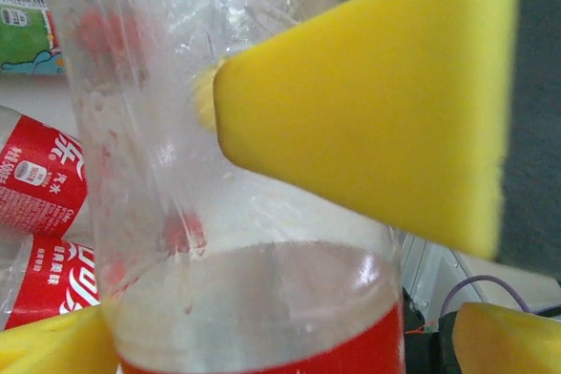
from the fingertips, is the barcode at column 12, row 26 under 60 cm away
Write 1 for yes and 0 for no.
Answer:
1
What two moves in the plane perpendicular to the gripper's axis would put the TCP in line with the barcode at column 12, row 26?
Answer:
left 15.7 cm, then up 6.1 cm
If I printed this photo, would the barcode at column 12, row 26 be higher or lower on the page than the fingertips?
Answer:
higher
